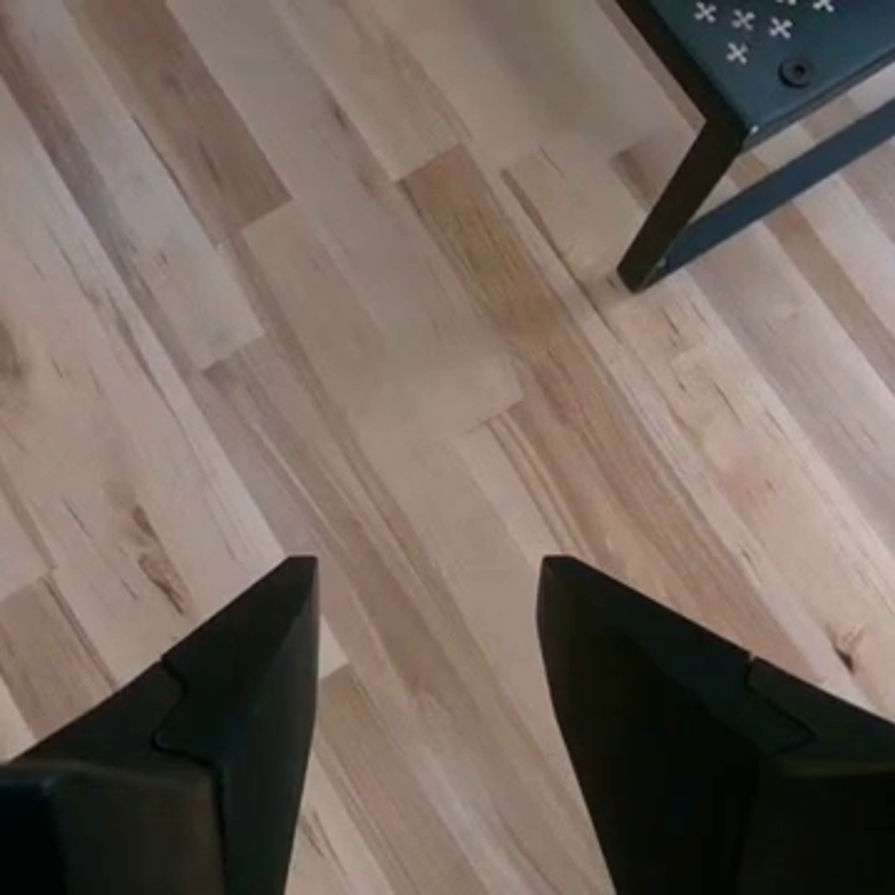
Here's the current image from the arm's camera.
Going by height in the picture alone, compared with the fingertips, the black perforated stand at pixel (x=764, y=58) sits higher.
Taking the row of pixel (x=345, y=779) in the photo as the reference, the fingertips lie above it.
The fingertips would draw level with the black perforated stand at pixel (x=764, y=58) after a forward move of 17 cm.
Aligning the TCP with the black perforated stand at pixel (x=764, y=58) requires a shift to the right.
